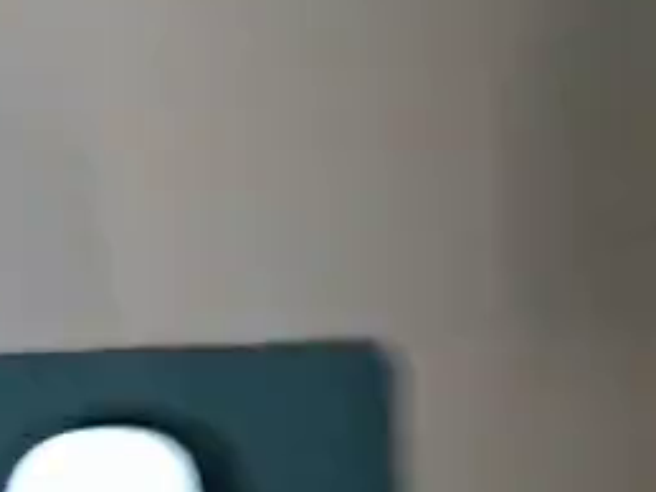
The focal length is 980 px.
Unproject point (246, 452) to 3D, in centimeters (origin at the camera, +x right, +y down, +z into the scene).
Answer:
(-2.5, 6.4, 30.1)

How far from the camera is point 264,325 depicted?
30.0 cm

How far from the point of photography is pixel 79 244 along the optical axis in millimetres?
303

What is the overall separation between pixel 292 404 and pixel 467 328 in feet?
0.19

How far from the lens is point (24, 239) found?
30.4 cm

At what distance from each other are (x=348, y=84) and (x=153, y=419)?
0.12 m

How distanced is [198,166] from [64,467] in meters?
0.10

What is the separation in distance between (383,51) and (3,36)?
0.12 meters

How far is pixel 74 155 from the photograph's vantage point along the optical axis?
30.3cm

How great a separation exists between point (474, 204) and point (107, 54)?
121 mm

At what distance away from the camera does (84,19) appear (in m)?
0.30

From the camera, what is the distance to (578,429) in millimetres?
294

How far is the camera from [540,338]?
0.29 metres

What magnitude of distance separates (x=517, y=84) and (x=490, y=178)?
0.095ft

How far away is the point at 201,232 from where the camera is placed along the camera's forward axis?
0.30 meters

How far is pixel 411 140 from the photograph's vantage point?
29.6cm

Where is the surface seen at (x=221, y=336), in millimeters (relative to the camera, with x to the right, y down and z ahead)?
(-33, 28, 301)

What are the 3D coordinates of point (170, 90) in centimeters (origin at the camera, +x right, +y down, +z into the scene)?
(-4.8, -4.7, 30.1)
